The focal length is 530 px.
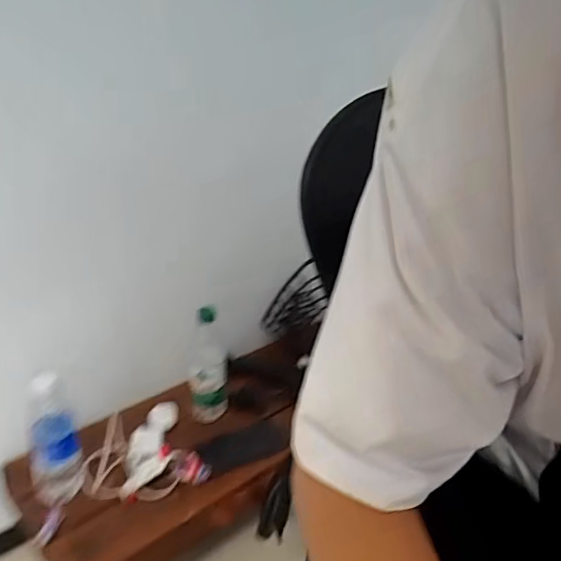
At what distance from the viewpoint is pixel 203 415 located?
1.009 meters

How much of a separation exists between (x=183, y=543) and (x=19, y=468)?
0.324 meters

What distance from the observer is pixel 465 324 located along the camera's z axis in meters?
0.235

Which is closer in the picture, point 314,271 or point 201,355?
point 201,355

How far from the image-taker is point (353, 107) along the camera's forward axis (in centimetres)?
60.8

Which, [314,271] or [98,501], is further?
[314,271]

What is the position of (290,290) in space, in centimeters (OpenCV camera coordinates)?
(2.2, 2.2, 120.5)

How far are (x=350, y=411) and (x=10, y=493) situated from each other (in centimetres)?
86.6

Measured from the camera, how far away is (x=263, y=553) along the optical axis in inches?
38.20

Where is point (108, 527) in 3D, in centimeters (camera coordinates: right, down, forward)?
(-25.0, 35.9, 77.8)

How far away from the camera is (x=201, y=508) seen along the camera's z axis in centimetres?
81.9

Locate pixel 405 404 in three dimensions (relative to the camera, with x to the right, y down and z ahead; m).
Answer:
(0.058, 0.057, 0.248)

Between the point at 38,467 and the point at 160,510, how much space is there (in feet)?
0.625

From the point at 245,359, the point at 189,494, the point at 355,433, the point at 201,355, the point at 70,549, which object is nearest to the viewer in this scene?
the point at 355,433

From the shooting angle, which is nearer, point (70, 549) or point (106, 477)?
point (70, 549)

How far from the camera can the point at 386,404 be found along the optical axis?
0.821ft

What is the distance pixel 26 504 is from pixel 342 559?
0.711m

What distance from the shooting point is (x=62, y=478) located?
81.0 cm

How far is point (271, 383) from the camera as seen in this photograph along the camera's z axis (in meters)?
1.080

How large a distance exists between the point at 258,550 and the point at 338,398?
826 mm

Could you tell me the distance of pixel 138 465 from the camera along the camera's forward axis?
838 mm

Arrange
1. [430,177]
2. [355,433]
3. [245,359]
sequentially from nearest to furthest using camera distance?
[430,177], [355,433], [245,359]
